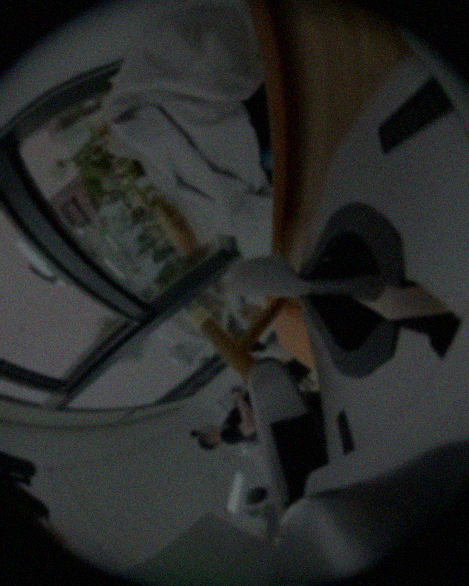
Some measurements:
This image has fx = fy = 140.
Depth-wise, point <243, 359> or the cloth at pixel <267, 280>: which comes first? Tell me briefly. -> The nearer one is the cloth at pixel <267, 280>.
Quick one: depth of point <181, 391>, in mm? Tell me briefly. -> The camera is 1683 millimeters from point <181, 391>.
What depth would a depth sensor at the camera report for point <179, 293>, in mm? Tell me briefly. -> Depth: 691 millimeters.
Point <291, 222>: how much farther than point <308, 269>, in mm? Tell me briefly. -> 38 millimeters farther.
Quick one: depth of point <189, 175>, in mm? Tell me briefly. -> Maybe 322 millimeters.
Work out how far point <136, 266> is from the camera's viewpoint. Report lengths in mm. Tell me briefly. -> It's roughly 545 millimeters from the lens.
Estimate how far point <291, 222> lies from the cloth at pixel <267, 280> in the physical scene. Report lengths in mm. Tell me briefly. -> Around 69 millimeters.
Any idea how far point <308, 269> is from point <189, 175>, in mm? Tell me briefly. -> Roughly 425 millimeters.
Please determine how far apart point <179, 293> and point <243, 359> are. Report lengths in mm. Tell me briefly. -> Estimated: 616 millimeters.
